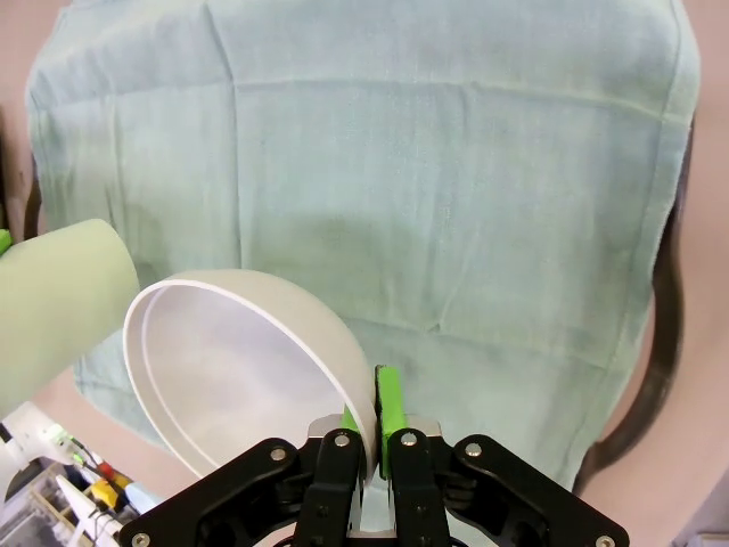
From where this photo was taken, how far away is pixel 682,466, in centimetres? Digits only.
17.1

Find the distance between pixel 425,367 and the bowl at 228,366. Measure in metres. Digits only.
0.091

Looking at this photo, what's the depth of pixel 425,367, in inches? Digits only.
7.6

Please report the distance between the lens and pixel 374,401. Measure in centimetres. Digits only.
12.9

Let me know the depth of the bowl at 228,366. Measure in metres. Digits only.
0.166

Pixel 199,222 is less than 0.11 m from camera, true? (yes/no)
No

